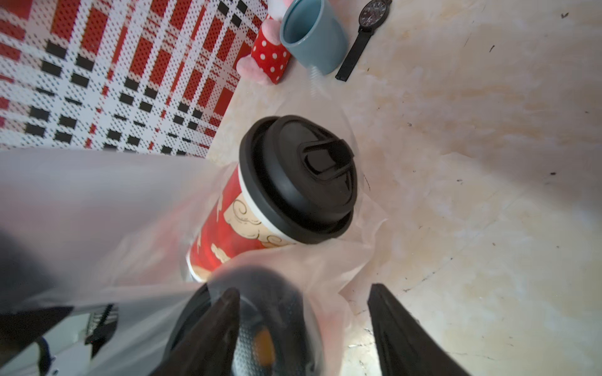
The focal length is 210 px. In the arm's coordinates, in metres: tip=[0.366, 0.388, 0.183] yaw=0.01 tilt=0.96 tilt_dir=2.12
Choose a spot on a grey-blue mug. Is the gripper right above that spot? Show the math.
Grey-blue mug: at (314, 39)
Going straight down, the gripper lands at: (398, 278)
Error right in the picture ≈ -0.050 m
Error up in the picture ≈ 0.273 m
Picture right, in the arm's axes = (cos(yaw), sin(yaw)) = (cos(0.01), sin(0.01)) = (1.000, 0.010)
Picture up, in the arm's axes = (-sin(yaw), cos(yaw)) = (-0.010, 1.000)
Move = error right * picture right + error up * picture up = -0.050 * (1.000, 0.010) + 0.273 * (-0.010, 1.000) = (-0.053, 0.273) m
New position = tip + move = (0.366, 0.388) + (-0.053, 0.273) = (0.313, 0.661) m
Length of the move = sqrt((-0.053)^2 + 0.273^2) = 0.278 m
Lined up (within 0.02 m)? 0.278 >= 0.02, so no
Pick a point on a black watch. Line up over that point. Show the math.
Black watch: at (375, 12)
Going straight down, the gripper lands at: (398, 278)
Error right in the picture ≈ 0.017 m (measured parallel to the ground, though from here the point appears left of the landing spot)
Error up in the picture ≈ 0.323 m
Picture right, in the arm's axes = (cos(yaw), sin(yaw)) = (cos(0.01), sin(0.01)) = (1.000, 0.010)
Picture up, in the arm's axes = (-sin(yaw), cos(yaw)) = (-0.010, 1.000)
Move = error right * picture right + error up * picture up = 0.017 * (1.000, 0.010) + 0.323 * (-0.010, 1.000) = (0.014, 0.323) m
New position = tip + move = (0.366, 0.388) + (0.014, 0.323) = (0.380, 0.711) m
Length of the move = sqrt(0.014^2 + 0.323^2) = 0.323 m
Lined up to begin with (within 0.02 m)? 0.323 >= 0.02, so no
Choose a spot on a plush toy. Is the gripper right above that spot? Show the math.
Plush toy: at (262, 67)
Going straight down, the gripper lands at: (398, 278)
Error right in the picture ≈ -0.159 m
Error up in the picture ≈ 0.303 m
Picture right, in the arm's axes = (cos(yaw), sin(yaw)) = (cos(0.01), sin(0.01)) = (1.000, 0.010)
Picture up, in the arm's axes = (-sin(yaw), cos(yaw)) = (-0.010, 1.000)
Move = error right * picture right + error up * picture up = -0.159 * (1.000, 0.010) + 0.303 * (-0.010, 1.000) = (-0.162, 0.301) m
New position = tip + move = (0.366, 0.388) + (-0.162, 0.301) = (0.204, 0.689) m
Length of the move = sqrt((-0.162)^2 + 0.301^2) = 0.342 m
Lined up (within 0.02 m)? 0.342 >= 0.02, so no
